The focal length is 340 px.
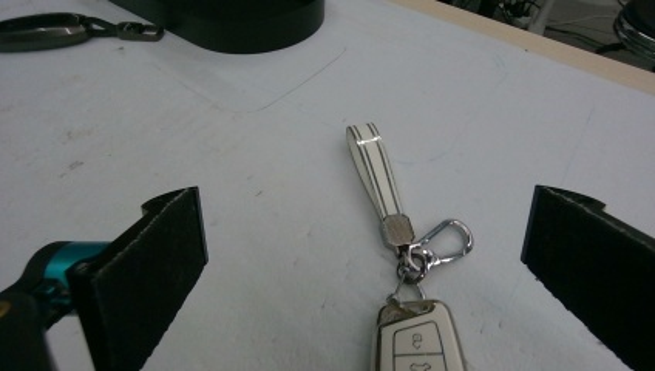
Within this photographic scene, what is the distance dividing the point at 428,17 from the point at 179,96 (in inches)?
10.36

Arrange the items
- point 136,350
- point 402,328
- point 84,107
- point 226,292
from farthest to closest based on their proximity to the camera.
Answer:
point 84,107 → point 226,292 → point 402,328 → point 136,350

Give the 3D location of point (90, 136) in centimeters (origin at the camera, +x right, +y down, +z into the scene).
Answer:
(-16.9, -3.4, 23.8)

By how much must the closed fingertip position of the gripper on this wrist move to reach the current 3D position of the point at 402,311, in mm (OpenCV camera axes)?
(26, 53, 44)

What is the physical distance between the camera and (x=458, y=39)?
1.072ft

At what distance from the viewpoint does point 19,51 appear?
0.994 feet

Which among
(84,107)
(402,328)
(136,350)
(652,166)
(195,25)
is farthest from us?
(195,25)

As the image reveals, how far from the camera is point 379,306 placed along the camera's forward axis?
16.9 cm

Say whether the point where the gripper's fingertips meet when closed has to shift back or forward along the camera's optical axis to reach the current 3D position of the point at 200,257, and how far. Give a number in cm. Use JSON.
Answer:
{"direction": "back", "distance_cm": 2.4}

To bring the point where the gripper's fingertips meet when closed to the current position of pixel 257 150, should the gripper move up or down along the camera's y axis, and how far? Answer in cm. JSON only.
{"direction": "up", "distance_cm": 3.0}

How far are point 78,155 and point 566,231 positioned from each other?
0.895ft

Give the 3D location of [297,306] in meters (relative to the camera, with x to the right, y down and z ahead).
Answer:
(-0.015, 0.061, 0.168)

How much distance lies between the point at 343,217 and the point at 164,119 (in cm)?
15.6

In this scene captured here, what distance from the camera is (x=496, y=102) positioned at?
10.55 inches

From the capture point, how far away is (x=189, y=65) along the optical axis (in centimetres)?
29.2

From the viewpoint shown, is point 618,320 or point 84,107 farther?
point 84,107

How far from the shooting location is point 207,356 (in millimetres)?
154

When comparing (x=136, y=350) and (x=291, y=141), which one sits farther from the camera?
(x=291, y=141)

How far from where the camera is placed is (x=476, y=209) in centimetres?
20.5

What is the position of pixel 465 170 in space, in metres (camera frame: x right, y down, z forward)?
(0.092, -0.009, 0.224)

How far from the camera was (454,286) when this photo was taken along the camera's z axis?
0.575ft

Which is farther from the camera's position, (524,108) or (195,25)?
(195,25)

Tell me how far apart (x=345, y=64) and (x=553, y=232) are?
24.9cm

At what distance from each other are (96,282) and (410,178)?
0.189 metres

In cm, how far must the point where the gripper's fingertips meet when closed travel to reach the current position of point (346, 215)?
9.0

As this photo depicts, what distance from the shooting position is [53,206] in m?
0.202
